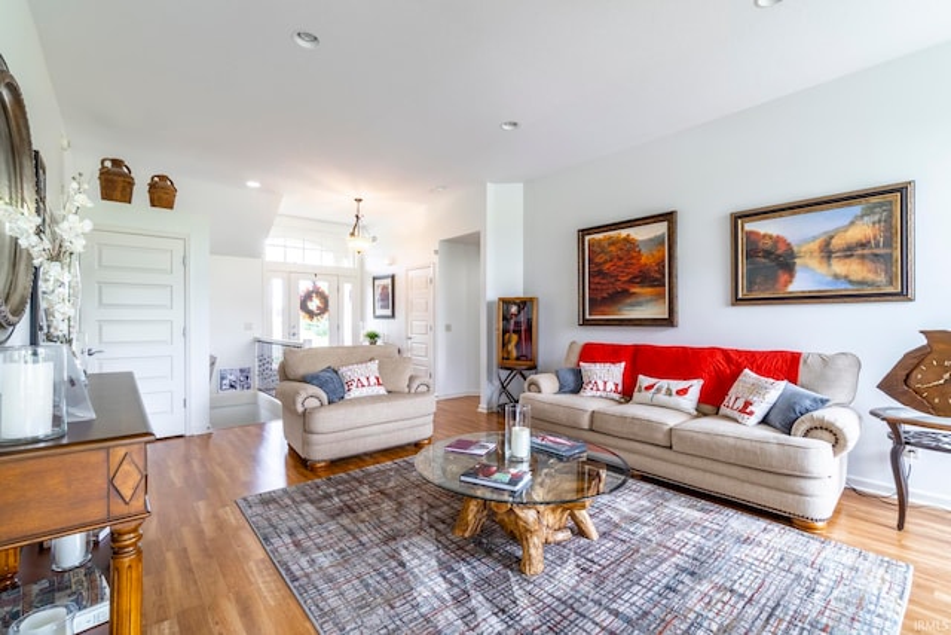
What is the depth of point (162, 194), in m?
4.164
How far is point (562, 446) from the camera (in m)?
2.480
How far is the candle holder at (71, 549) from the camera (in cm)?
190.1
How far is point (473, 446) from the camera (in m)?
2.531
